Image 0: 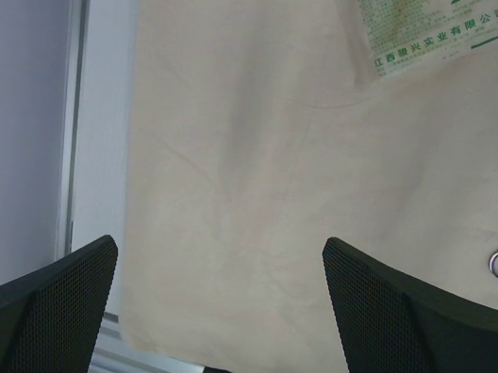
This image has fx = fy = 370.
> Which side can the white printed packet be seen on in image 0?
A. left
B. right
B.
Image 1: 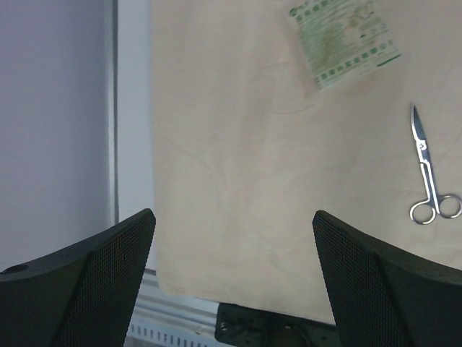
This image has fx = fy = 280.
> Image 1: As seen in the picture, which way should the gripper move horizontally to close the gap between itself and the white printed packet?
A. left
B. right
B.
